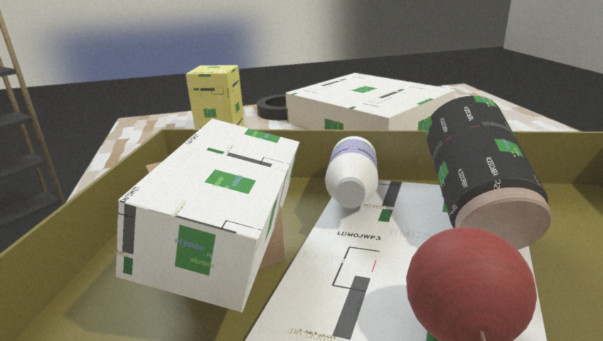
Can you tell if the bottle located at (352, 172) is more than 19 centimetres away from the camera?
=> Yes.
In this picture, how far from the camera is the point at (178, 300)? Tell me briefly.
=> Around 37.7 centimetres.
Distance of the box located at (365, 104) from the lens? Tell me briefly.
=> About 70.5 centimetres.
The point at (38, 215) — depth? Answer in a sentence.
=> Its depth is about 193.9 centimetres.
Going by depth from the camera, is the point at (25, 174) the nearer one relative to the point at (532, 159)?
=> No.
